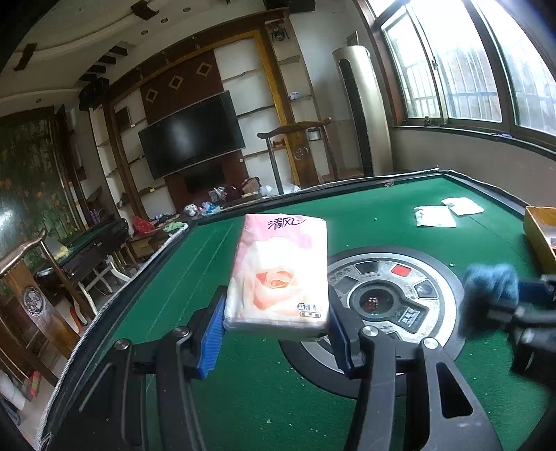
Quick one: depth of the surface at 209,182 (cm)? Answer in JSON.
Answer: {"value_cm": 241.0}
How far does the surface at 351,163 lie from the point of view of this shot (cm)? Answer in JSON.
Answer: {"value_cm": 211.8}
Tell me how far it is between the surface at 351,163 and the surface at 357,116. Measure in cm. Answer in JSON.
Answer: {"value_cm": 56.8}
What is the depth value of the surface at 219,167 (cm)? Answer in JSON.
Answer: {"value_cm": 232.2}
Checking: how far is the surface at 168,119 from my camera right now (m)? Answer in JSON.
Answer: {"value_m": 1.981}
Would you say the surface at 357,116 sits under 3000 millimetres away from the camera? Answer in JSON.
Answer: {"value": true}
